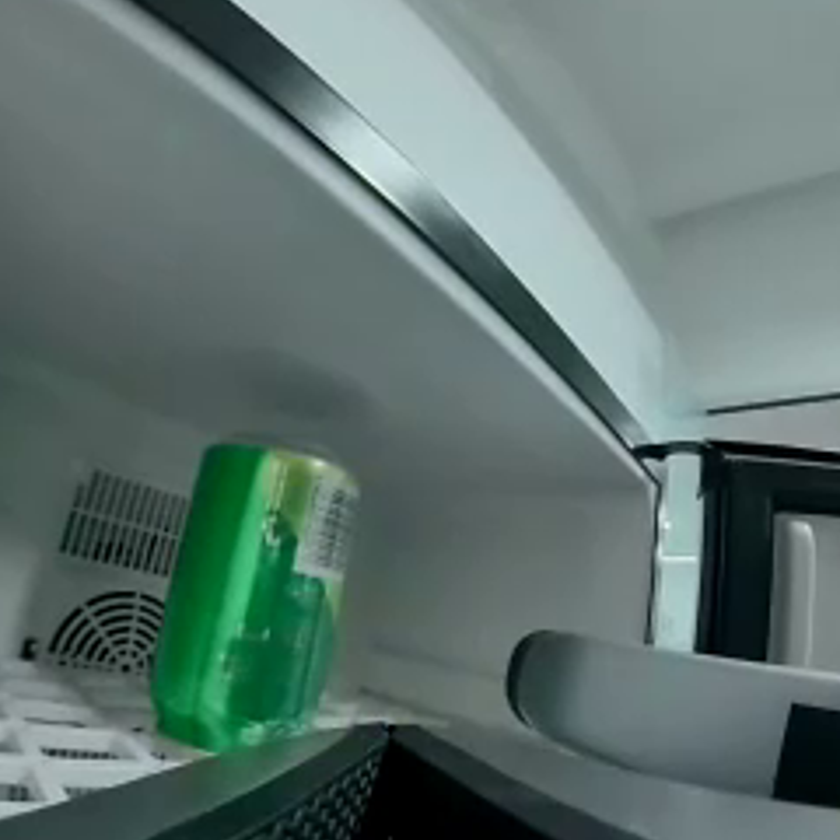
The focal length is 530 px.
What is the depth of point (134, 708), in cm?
19.7
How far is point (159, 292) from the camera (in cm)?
16.0
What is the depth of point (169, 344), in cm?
19.4
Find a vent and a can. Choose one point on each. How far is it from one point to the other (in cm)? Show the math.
Vent: pixel (127, 523), depth ≈ 27.0 cm
Can: pixel (253, 617), depth ≈ 17.4 cm
Offset across the image ≈ 9.9 cm
Depth offset = 27.0 - 17.4 = 9.6 cm
Straight-line distance = sqrt(offset across the image^2 + depth offset^2) = sqrt(9.9^2 + 9.6^2) = 13.8 cm
